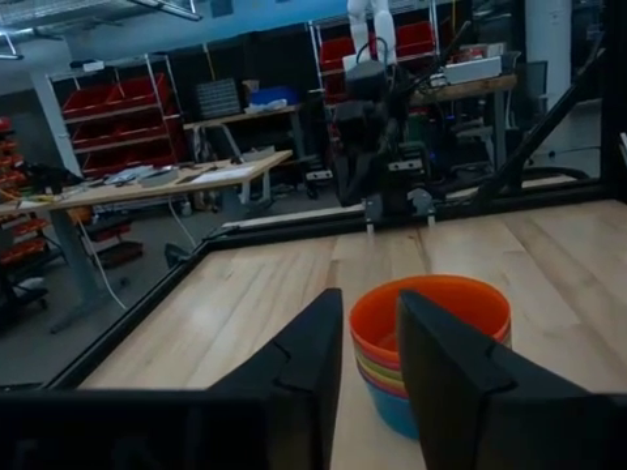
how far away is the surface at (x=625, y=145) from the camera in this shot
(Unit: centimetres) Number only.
62.4
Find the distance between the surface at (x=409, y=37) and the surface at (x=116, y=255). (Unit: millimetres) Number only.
3158
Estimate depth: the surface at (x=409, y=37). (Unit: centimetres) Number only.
373.8
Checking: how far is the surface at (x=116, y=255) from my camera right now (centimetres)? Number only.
359.7
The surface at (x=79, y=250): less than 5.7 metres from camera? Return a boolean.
true
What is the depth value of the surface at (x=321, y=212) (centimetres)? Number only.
87.5
